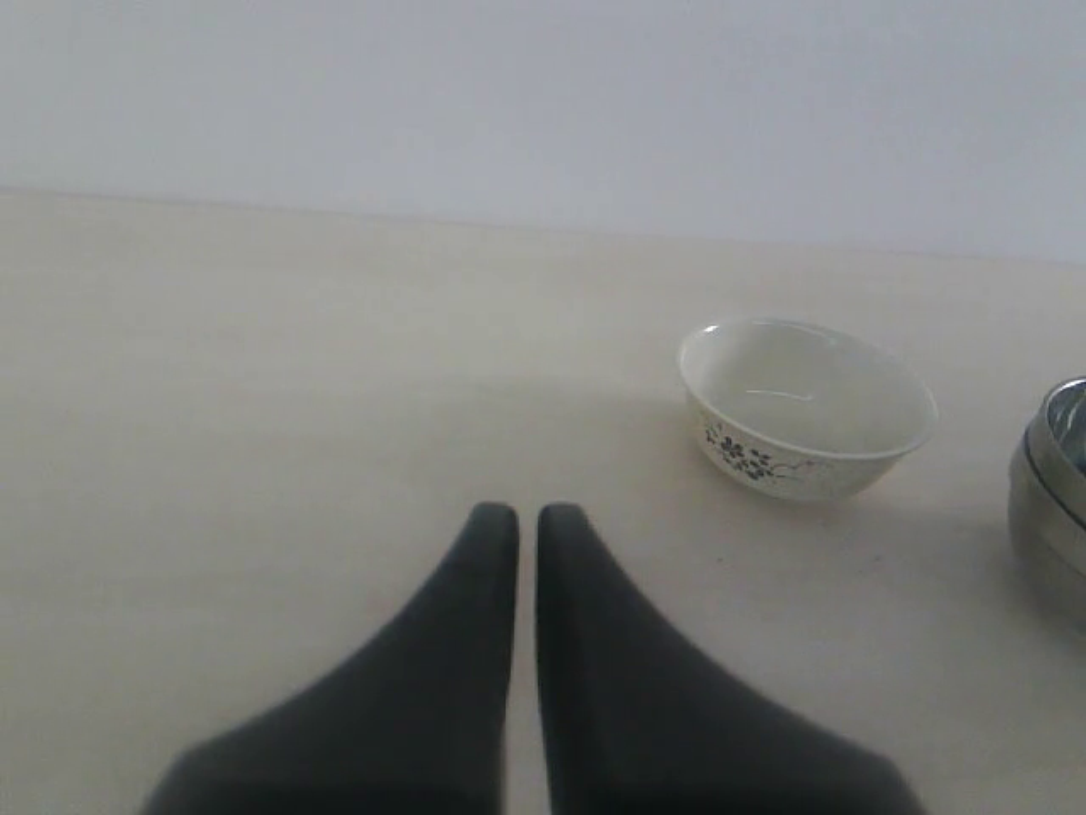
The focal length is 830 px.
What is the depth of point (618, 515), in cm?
40.1
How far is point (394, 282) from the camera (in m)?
0.591
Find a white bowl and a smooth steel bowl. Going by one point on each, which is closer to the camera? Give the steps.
White bowl: pixel (805, 411), depth ≈ 46.8 cm
Smooth steel bowl: pixel (1058, 428), depth ≈ 35.8 cm
Compare the depths: 35.8 < 46.8
Answer: smooth steel bowl
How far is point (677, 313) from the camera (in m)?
0.587
